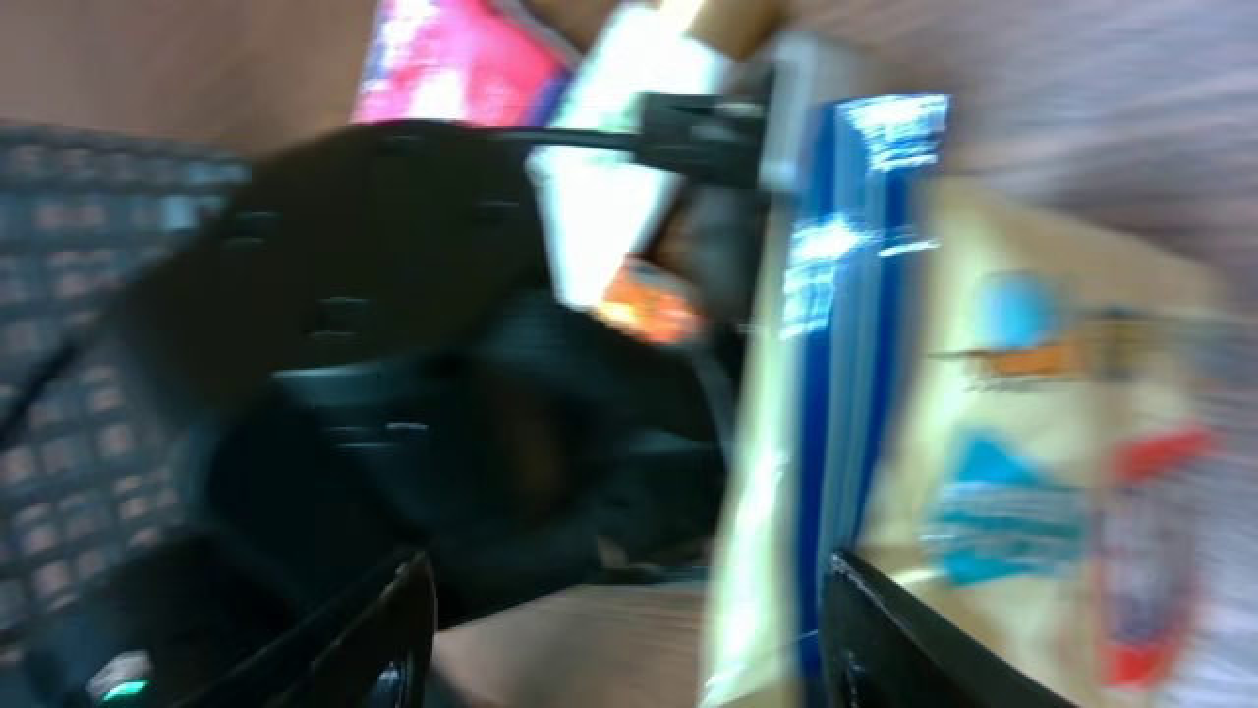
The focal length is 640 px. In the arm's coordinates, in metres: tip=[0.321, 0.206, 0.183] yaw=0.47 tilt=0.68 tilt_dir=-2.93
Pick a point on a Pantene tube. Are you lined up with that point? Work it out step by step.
Pantene tube: at (671, 48)
Spot straight below the gripper: (937, 340)
Gap right in the picture ~ -0.091 m
Gap up in the picture ~ 0.105 m
Picture right, in the arm's axes = (cos(yaw), sin(yaw)) = (cos(0.47), sin(0.47)) = (0.892, 0.453)
Picture up, in the arm's axes = (-sin(yaw), cos(yaw)) = (-0.453, 0.892)
Move = gap right * picture right + gap up * picture up = -0.091 * (0.892, 0.453) + 0.105 * (-0.453, 0.892) = (-0.129, 0.052) m
New position = tip + move = (0.321, 0.206) + (-0.129, 0.052) = (0.192, 0.258) m
Distance to move = sqrt((-0.129)**2 + 0.052**2) = 0.139 m
Lined up (within 0.02 m)? 0.139 >= 0.02, so no
